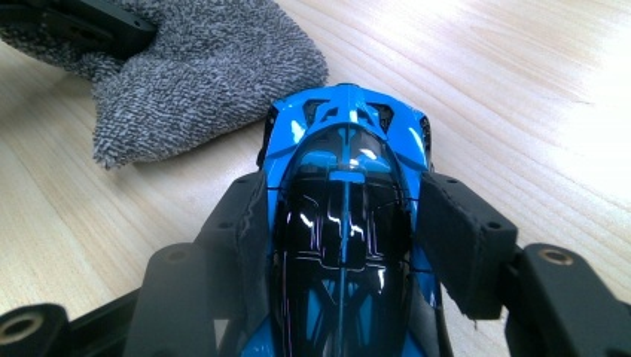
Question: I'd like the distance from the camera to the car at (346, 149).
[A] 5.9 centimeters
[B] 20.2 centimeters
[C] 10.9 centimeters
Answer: C

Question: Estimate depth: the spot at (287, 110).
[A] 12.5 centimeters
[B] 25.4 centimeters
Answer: A

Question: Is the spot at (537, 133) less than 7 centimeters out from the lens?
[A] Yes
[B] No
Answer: B

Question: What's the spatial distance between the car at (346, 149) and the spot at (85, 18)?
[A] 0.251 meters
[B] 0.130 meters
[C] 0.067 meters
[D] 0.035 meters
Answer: B

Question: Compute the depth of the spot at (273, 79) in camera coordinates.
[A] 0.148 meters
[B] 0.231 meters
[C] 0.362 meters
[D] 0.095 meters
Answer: A

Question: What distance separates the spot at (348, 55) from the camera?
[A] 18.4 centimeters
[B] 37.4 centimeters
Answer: A

